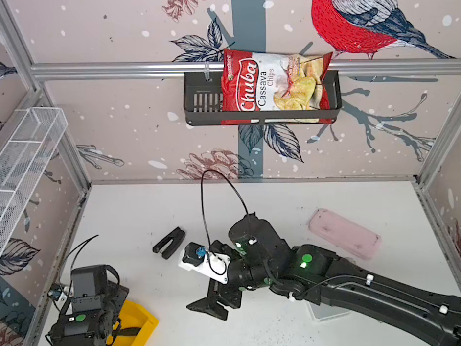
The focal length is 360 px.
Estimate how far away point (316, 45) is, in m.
0.934
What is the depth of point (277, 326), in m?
0.905
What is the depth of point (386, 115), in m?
1.098
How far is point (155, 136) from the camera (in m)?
1.139
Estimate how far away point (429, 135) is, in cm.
114.2
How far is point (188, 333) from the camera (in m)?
0.873
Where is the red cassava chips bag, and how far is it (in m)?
(252, 81), 0.891 m
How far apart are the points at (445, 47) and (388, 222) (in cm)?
50.7
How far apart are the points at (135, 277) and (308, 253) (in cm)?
60.5
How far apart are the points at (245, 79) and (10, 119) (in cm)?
58.9
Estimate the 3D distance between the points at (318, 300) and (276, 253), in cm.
9.5
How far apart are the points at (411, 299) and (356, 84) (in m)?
0.727
